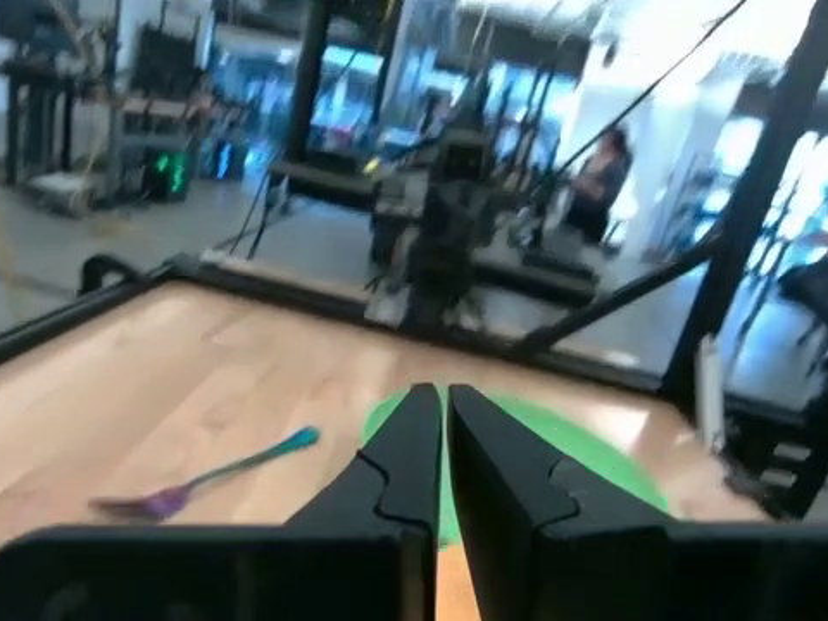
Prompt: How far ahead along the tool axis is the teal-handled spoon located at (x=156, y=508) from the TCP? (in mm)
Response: 201 mm.

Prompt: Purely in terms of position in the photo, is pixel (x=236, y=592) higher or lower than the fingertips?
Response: Pixel (x=236, y=592) is lower in the photo.

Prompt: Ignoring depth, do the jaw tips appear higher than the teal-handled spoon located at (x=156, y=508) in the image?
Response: Yes.

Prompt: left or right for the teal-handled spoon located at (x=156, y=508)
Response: Left, that's it.

